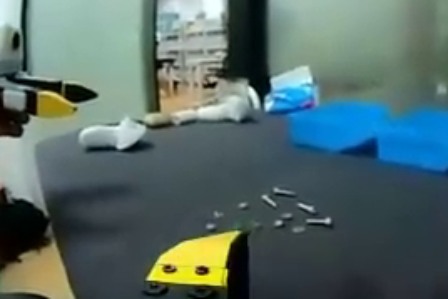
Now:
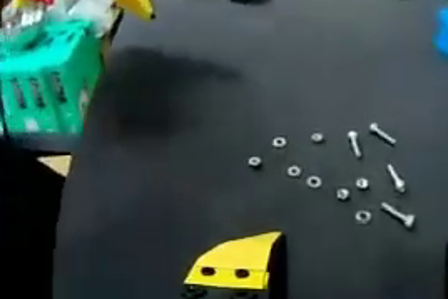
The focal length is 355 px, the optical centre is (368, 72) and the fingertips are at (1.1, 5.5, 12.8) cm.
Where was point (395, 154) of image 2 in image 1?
[298, 199]
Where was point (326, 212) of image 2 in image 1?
[273, 236]
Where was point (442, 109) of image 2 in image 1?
[316, 171]
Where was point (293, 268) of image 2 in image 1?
[253, 270]
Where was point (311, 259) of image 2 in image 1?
[265, 268]
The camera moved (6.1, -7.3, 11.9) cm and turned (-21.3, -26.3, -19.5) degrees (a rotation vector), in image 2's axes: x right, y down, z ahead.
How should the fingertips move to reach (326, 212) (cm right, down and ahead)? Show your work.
Match in image 1: (273, 236)
Lens distortion: large, but it mostly cancels out here
Corrected for the turn = (273, 236) rotated by (21.3, 26.3, 19.5) degrees = (416, 82)
Parallax in y = 82 - 212 = -130 px
Pixels from centre = 82 - 72 = 10 px
Depth = (focal length × move down - pixels from centre × move ahead) / parallax = (355 × (-7.3) - 10 × 11.9) / (-130) = (-2591.5 - 119) / (-130) = -2710.5 / (-130) = 20.9 cm
Right of the camera ≈ -2.6 cm
Down from the camera ≈ 8.7 cm
From the fingertips = (right, down, depth) - fingertips = (-2.6, 8.7, 20.9) - (1.1, 5.5, 12.8) = (-3.7, 3.2, 8.1) cm
If I closed now, would that point be between the fingertips? no
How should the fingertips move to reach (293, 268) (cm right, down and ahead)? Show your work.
Match in image 1: (253, 270)
Lens distortion: large, but it mostly cancels out here
Corrected for the turn = (253, 270) rotated by (21.3, 26.3, 19.5) degrees = (393, 100)
Parallax in y = 100 - 268 = -168 px
Pixels from centre = 100 - 72 = 28 px
Depth = (focal length × move down - pixels from centre × move ahead) / parallax = (355 × (-7.3) - 28 × 11.9) / (-168) = (-2591.5 - 333.2) / (-168) = -2924.7 / (-168) = 17.4 cm
Right of the camera ≈ -4.2 cm
Down from the camera ≈ 10.9 cm
From the fingertips = (right, down, depth) - fingertips = (-4.2, 10.9, 17.4) - (1.1, 5.5, 12.8) = (-5.3, 5.4, 4.6) cm
If I closed now, would that point be between the fingertips? no
